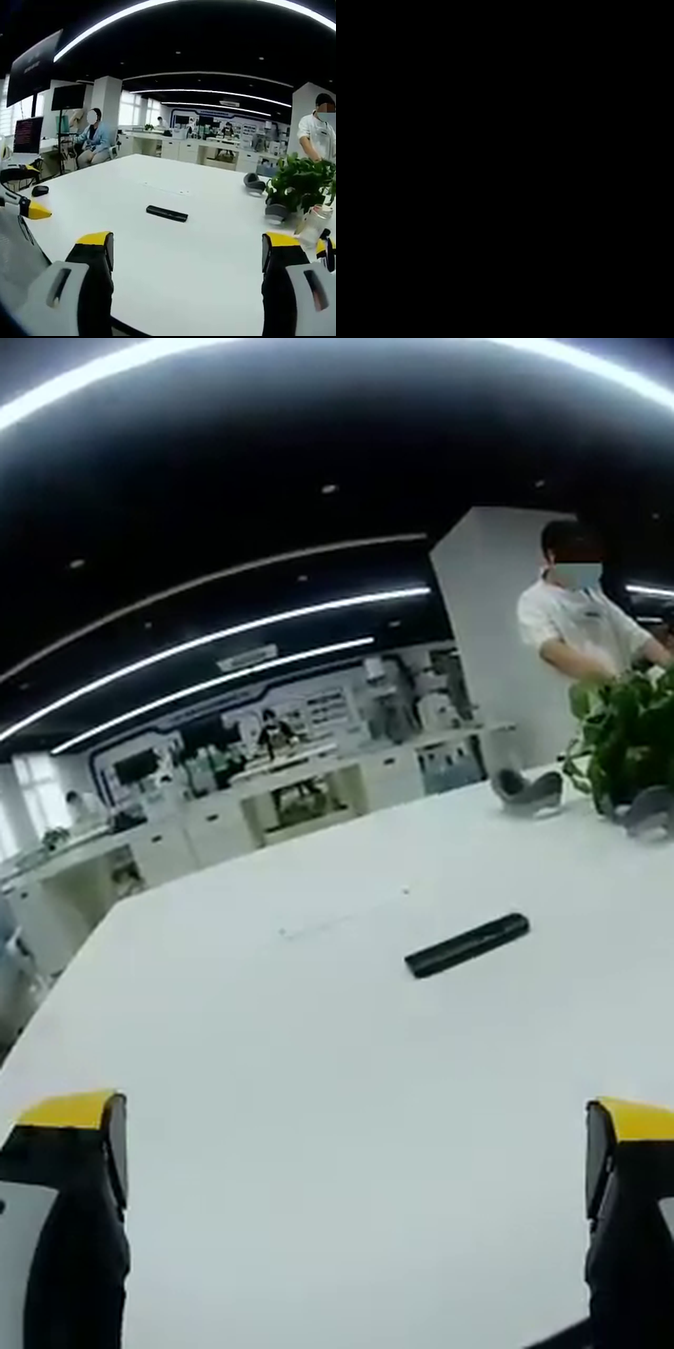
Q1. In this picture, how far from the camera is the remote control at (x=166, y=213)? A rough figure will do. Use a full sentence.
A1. The image puts the remote control at (x=166, y=213) at a depth of 20 inches.

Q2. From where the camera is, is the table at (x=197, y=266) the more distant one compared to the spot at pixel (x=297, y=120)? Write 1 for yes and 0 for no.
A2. 0

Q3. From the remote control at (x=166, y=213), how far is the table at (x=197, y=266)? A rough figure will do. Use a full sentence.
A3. A straight line from the remote control at (x=166, y=213) to the table at (x=197, y=266) would be 9 inches long.

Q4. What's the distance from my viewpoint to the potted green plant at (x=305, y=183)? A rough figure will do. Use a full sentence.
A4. Measured from the camera, the potted green plant at (x=305, y=183) is 15 inches away.

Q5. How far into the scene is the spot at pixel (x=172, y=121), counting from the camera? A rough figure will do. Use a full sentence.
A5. Measured from the camera, the spot at pixel (x=172, y=121) is 203 inches away.

